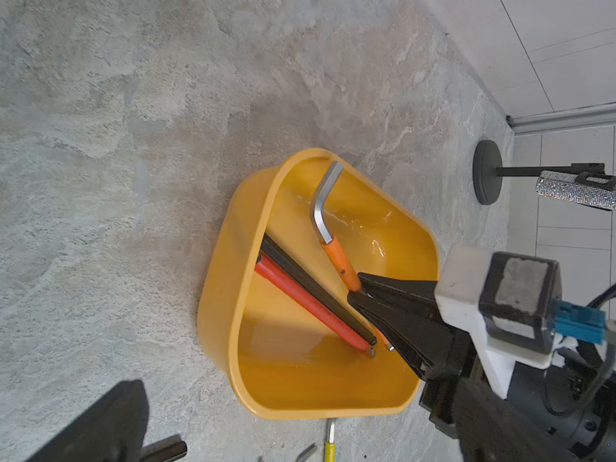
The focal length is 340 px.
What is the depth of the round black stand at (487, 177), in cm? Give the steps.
True size ≈ 10.9 cm
Edge pixels: (487, 140), (487, 204)
Size in pixels = 204 − 140 = 64 px
Depth = focal length × true size ÷ size in pixels = 340 × 10.9 ÷ 64 = 57.9 cm
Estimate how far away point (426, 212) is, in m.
0.474
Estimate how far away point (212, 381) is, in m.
0.244
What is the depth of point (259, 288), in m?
0.269
